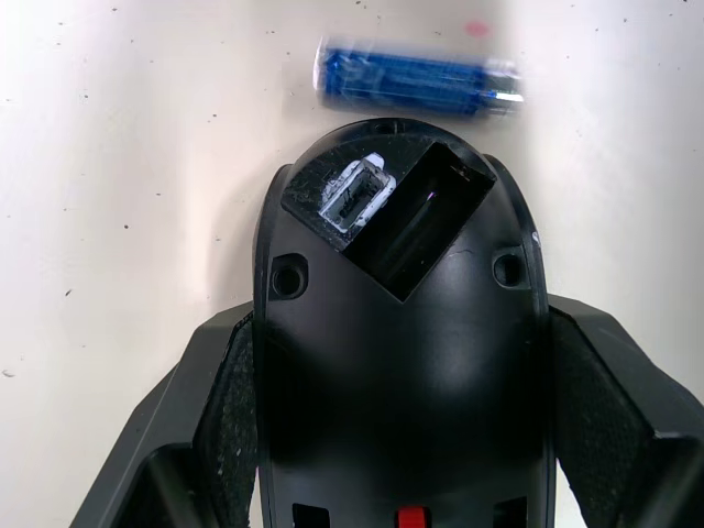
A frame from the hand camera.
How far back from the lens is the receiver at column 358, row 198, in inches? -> 3.2 in
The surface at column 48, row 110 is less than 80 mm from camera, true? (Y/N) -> N
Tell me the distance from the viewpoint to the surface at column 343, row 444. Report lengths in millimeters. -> 77 mm
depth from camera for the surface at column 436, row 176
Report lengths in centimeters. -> 8.5 cm
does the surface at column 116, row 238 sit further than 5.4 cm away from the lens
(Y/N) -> Y
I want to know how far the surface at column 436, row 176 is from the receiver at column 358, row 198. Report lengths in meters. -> 0.017 m
